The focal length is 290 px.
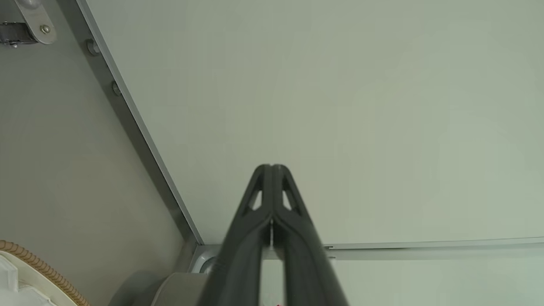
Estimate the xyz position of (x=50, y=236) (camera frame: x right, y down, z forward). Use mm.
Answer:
(-408, 155, 495)

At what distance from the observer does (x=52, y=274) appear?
1.140ft

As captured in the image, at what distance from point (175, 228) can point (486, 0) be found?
37.22 inches

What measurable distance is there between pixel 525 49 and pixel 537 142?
0.751 feet

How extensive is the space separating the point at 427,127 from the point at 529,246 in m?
0.539

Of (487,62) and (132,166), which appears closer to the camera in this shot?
(487,62)

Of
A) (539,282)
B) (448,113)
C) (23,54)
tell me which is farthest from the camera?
(539,282)

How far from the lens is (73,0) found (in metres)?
0.595

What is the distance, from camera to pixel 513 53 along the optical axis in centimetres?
50.6

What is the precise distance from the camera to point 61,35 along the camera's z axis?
56.0 centimetres

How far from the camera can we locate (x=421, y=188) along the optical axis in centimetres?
71.1

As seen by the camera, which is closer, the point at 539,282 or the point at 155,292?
the point at 155,292

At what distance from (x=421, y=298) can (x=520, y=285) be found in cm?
30.0

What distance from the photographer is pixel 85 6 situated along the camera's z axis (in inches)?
21.19

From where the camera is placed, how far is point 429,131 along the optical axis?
616mm

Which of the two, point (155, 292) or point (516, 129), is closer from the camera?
point (516, 129)

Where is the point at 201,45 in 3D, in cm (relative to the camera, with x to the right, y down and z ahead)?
(-14.0, -21.5, 56.1)

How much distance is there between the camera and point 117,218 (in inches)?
26.28

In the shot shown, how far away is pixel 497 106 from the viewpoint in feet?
1.861

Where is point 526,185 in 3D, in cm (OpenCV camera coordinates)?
(61.1, 7.8, 67.1)

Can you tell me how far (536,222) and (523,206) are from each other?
8.4cm

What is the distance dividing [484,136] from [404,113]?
0.185m

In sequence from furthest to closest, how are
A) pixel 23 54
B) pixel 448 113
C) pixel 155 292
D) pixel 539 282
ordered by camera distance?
pixel 539 282 → pixel 155 292 → pixel 448 113 → pixel 23 54
